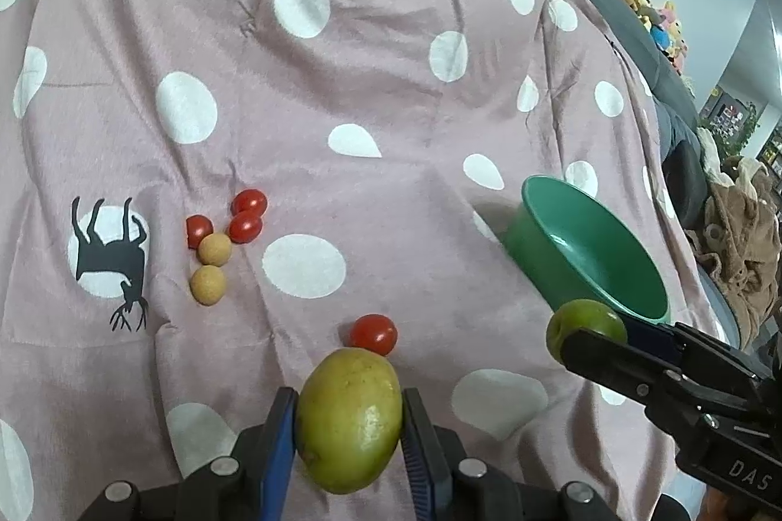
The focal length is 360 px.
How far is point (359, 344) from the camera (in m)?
0.24
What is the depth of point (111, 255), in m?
0.22
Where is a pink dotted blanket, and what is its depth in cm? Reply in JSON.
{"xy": [352, 69], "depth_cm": 33.0}
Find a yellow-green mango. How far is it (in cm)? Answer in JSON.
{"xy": [349, 421], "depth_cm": 9.5}
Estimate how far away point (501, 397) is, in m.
0.22
